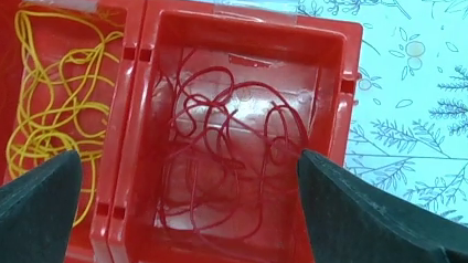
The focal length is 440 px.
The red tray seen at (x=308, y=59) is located 0.162 m from the end effector's fingertips.
